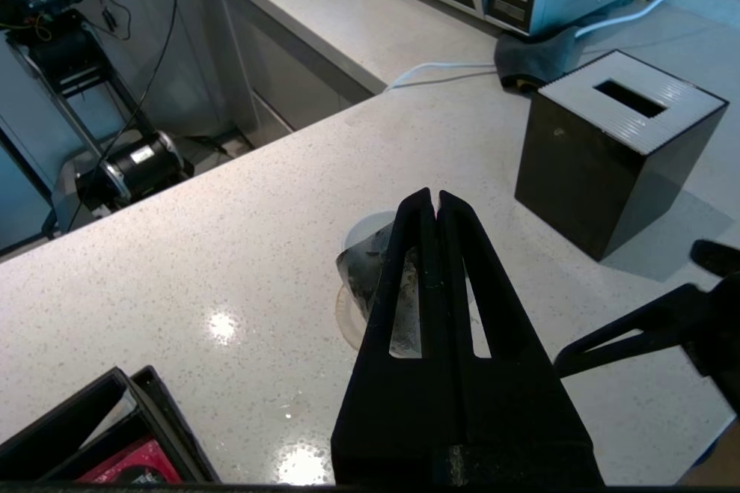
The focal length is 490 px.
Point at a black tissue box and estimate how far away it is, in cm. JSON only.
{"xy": [616, 148], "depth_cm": 43.3}
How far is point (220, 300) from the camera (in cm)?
51.4
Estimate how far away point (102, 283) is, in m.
0.532
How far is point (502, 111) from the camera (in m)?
0.712
